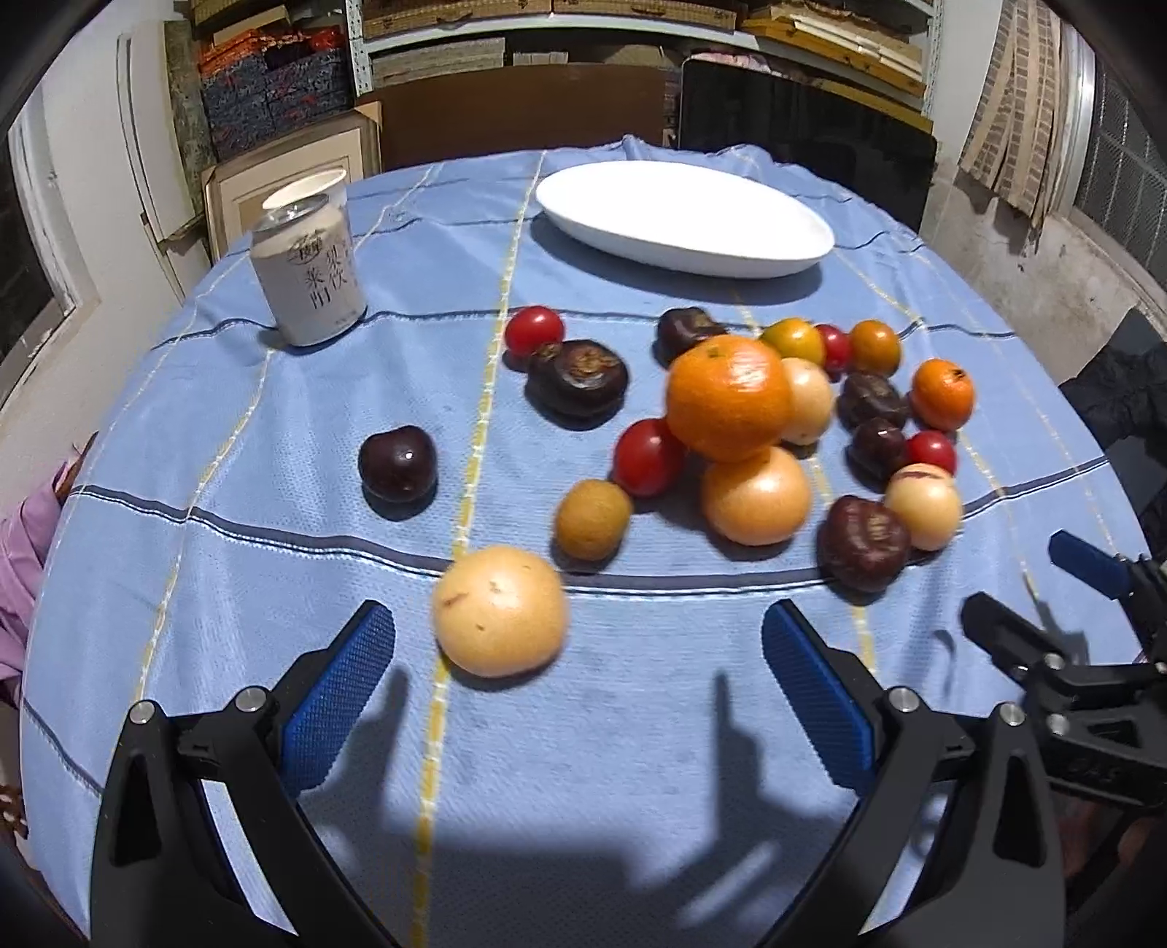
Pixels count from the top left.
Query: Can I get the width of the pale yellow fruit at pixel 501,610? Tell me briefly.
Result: 4.2 centimeters
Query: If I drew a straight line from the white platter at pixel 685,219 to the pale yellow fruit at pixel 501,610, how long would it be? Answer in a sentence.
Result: That's roughly 38.8 centimeters.
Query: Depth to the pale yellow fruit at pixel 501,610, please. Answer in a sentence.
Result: The pale yellow fruit at pixel 501,610 sits about 12.2 centimeters away.
